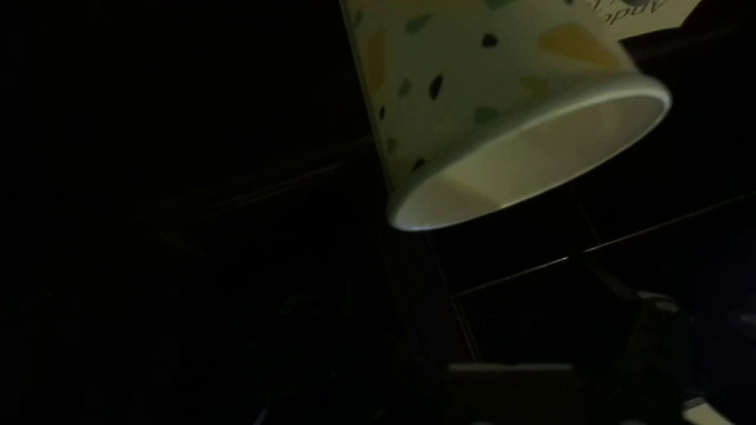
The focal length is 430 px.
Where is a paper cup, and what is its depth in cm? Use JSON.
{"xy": [510, 98], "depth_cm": 9.8}
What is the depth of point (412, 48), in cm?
11.5
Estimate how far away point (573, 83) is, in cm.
9.6
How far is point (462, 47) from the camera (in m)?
0.106
